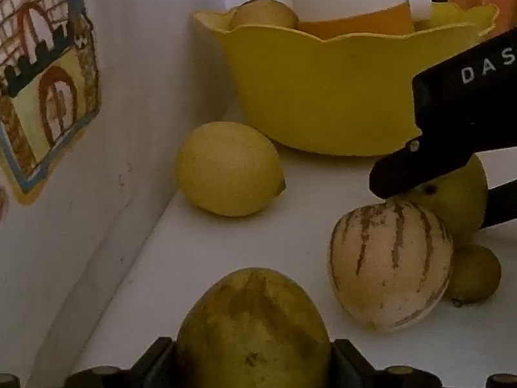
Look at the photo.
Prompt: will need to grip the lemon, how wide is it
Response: ~5.9 centimeters

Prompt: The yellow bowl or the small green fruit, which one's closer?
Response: The small green fruit

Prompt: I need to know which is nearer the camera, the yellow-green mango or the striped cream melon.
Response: The yellow-green mango

